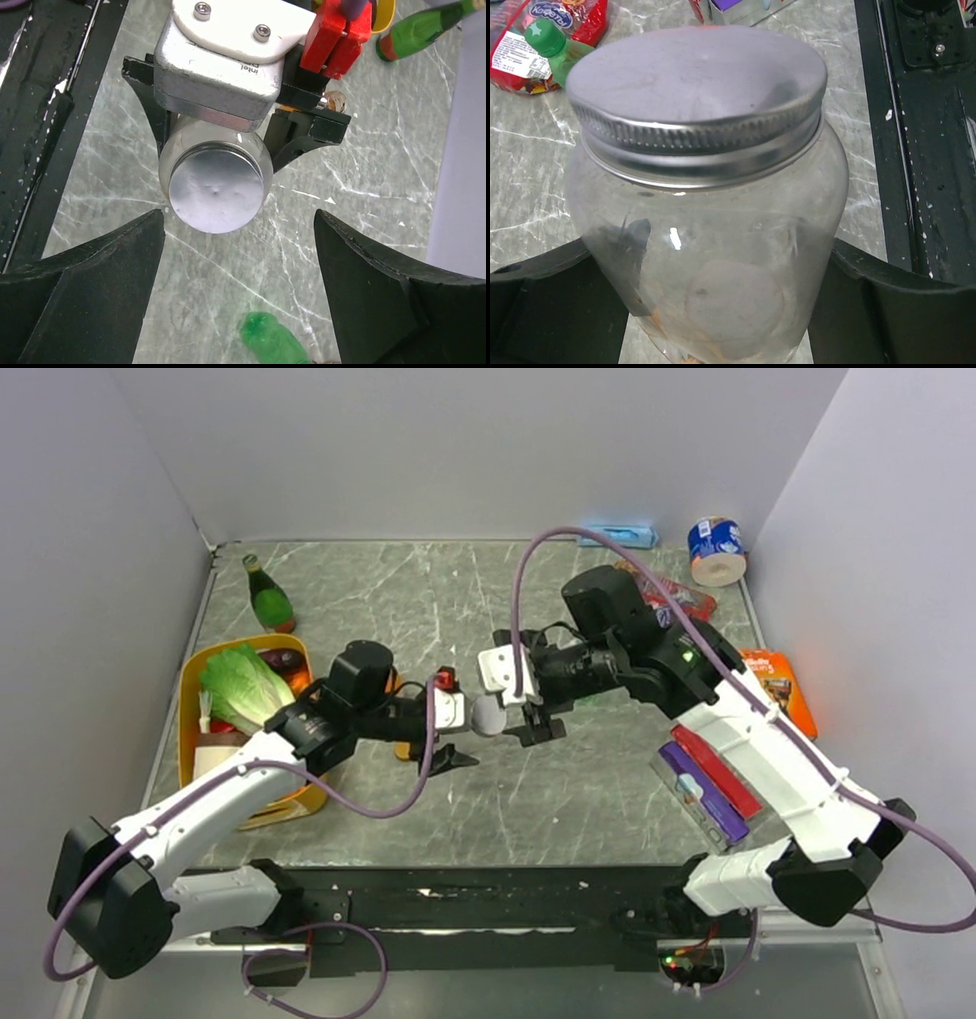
[request] Quick one: is the bright green bottle seen at (275, 341) leftward of the tool tip?
A: Yes
B: No
[reply] B
[request] Relative to where the hand is now, is the cap seen at (216, 190) left or right?
A: right
B: left
[reply] B
